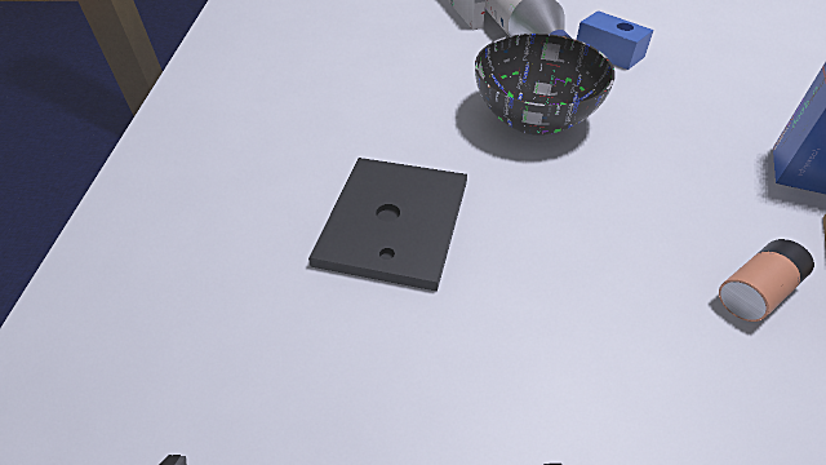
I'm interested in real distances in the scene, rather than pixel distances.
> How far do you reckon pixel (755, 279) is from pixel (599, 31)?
about 352 millimeters
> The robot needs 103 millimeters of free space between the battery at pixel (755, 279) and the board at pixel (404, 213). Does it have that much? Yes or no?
yes
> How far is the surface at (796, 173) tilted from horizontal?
about 90 degrees
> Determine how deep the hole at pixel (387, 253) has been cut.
about 6 millimeters
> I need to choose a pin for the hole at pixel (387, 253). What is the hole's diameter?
about 12 millimeters
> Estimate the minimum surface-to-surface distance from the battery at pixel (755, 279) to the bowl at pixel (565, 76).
about 175 millimeters
